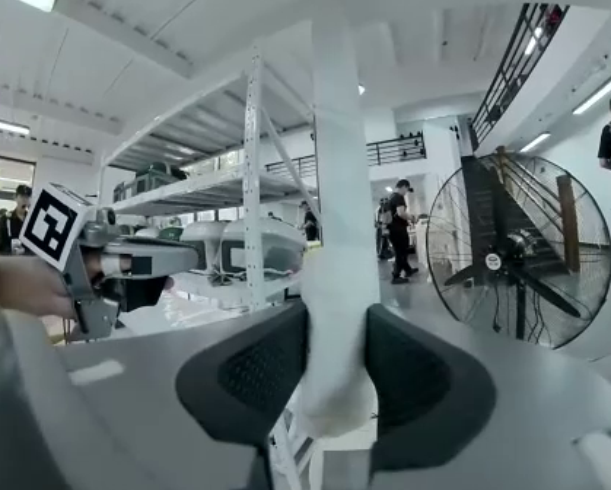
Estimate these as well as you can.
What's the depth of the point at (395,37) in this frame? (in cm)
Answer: 348.4 cm
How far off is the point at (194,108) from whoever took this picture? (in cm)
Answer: 93.7 cm
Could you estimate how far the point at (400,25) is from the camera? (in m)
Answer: 3.101 m
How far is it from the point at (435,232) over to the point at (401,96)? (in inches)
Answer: 185.3 in
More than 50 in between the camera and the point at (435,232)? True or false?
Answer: true
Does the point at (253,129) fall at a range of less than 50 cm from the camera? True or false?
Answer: false
